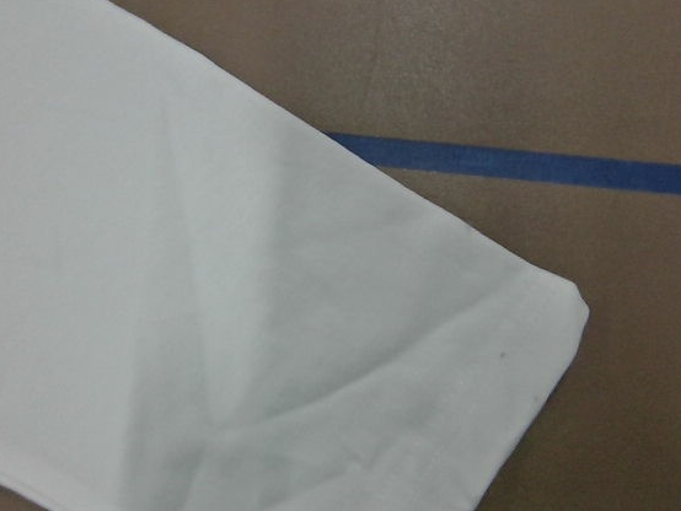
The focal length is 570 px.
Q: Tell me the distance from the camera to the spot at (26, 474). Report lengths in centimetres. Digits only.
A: 16.9
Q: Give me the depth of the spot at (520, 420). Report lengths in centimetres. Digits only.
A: 16.6
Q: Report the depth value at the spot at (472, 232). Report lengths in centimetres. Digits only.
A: 17.8
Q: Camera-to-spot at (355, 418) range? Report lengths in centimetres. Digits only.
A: 16.8
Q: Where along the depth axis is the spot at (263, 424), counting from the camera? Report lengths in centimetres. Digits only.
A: 16.9
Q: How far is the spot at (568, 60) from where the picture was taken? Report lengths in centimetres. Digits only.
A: 18.9
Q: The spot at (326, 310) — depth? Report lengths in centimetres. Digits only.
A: 17.5
